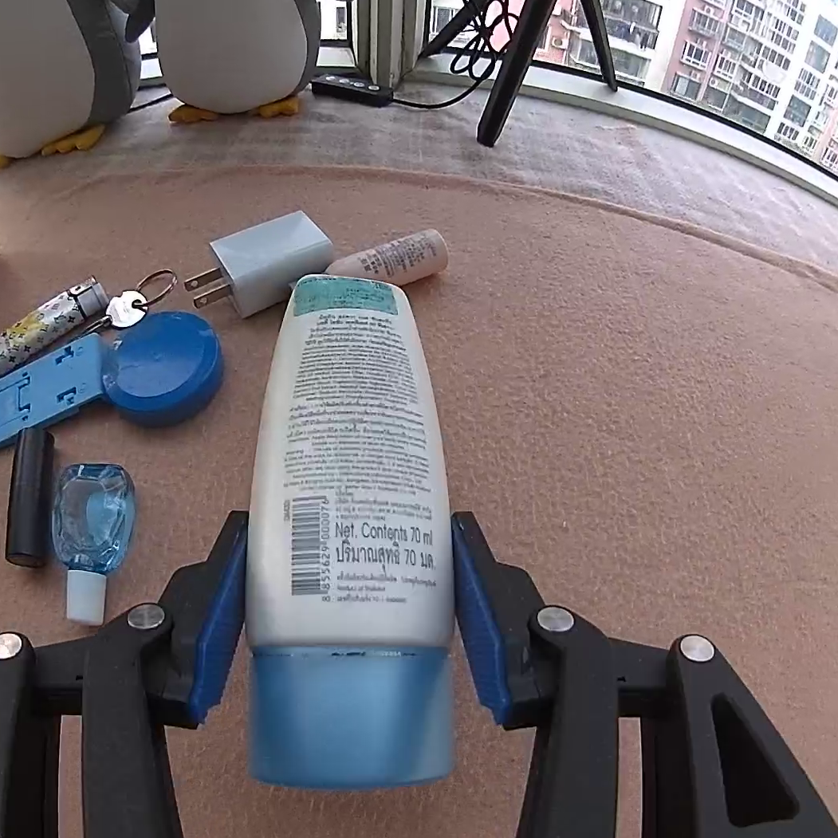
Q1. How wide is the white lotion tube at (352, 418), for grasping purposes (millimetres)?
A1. approximately 44 mm

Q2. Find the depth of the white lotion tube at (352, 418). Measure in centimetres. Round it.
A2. approximately 11 cm

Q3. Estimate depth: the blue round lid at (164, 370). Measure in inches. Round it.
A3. approximately 7 in

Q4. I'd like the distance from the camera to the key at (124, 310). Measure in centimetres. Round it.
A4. approximately 21 cm

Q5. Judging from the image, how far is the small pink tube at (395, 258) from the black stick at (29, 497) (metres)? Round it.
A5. approximately 0.17 m

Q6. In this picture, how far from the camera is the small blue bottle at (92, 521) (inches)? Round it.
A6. approximately 6 in

